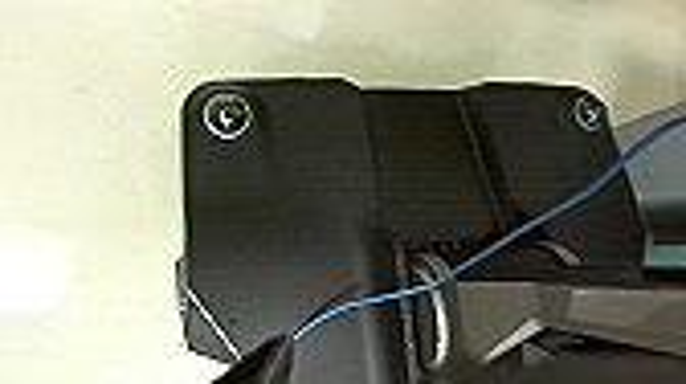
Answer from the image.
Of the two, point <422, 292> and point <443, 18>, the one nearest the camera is point <422, 292>.
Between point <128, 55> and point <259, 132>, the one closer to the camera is point <259, 132>.
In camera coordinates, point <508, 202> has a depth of 508 mm.
